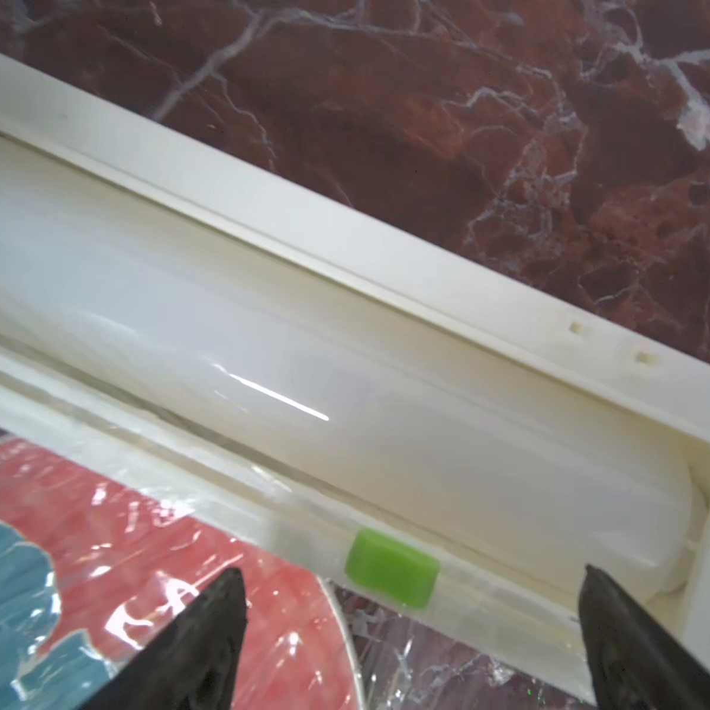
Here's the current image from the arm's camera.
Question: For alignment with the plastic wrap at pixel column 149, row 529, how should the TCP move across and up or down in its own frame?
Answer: Move 108 mm to the left and 45 mm down.

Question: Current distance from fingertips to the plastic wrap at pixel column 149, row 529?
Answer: About 129 mm straight-line.

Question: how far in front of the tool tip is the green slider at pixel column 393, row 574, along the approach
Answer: 5 mm ahead.

